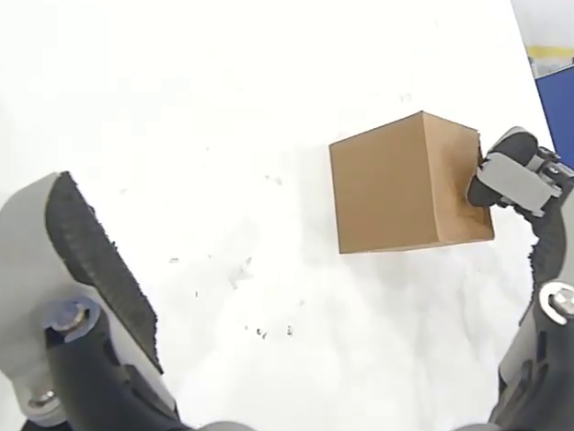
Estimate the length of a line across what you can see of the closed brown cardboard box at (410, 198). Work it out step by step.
Physical size ≈ 8.4 cm
Opposite edges: (400, 118), (417, 250)
Apparent size = √((417 − 400)² + (250 − 118)²) = 133 px
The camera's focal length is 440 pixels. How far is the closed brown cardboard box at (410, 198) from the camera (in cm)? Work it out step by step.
Distance from the camera = focal length × physical size ÷ apparent size = 440 × 8.4 ÷ 133 = 27.8 cm
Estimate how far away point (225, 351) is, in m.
0.229
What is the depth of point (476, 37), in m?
0.579
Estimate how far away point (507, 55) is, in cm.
65.3
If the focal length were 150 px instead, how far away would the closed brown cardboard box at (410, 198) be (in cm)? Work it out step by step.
Distance from the camera = focal length × physical size ÷ apparent size = 150 × 8.4 ÷ 133 = 9.5 cm
